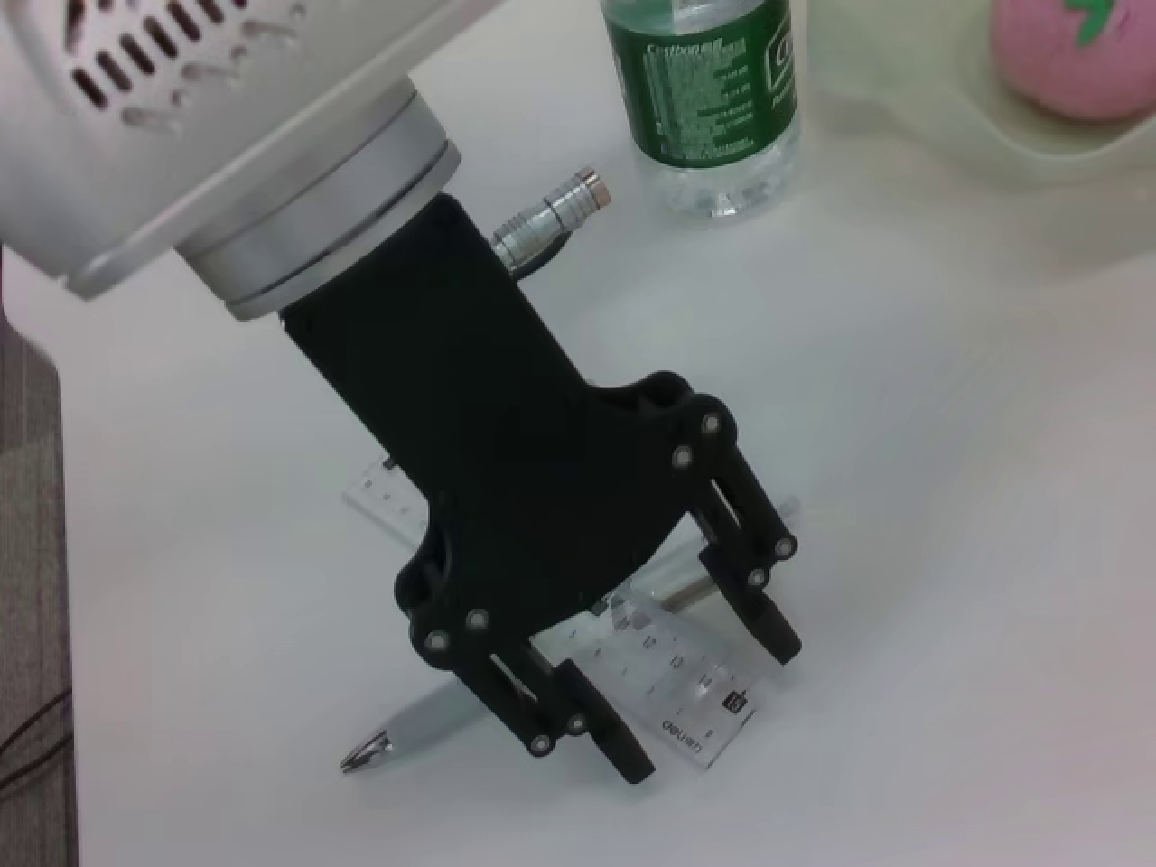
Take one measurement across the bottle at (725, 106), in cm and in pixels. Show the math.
Physical size ≈ 5.8 cm
Opposite edges: (625, 111), (797, 103)
Size in pixels = √((797 - 625)² + (111 - 103)²) = 172 px
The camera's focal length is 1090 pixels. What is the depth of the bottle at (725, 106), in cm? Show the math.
Depth = focal length × physical size / size in pixels = 1090 × 5.8 / 172 = 36.8 cm
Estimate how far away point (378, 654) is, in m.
0.33
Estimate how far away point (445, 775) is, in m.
0.30
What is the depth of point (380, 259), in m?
0.19
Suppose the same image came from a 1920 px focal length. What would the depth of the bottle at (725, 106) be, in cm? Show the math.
Depth = focal length × physical size / size in pixels = 1920 × 5.8 / 172 = 64.7 cm
